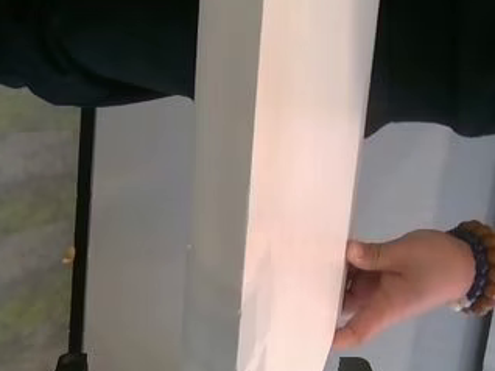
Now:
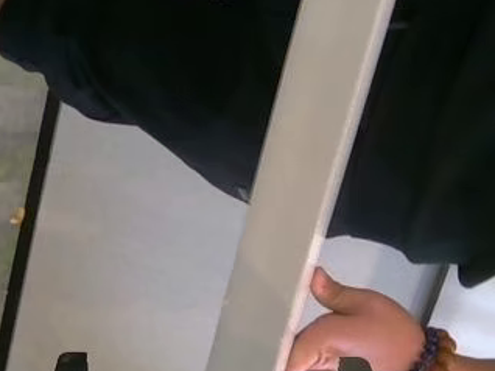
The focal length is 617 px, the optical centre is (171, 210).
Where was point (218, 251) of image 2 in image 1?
hidden
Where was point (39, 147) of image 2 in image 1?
[79, 185]
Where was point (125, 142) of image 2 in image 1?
[160, 167]
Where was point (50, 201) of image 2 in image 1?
[98, 236]
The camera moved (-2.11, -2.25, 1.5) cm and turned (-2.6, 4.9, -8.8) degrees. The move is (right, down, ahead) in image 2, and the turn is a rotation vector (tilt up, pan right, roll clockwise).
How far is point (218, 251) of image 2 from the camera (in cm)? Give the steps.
Match in image 1: hidden, so can't triangulate
Depth: about 142.9 cm
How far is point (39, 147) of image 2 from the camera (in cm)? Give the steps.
Match in image 1: (79, 185)
Lens distortion: small
Without the rotation = (79, 185) rotated by (2.6, -4.9, 8.8) degrees = (31, 138)
Parallax in y = 138 - 147 = -9 px, too small to triangulate
Depth: about 154.8 cm
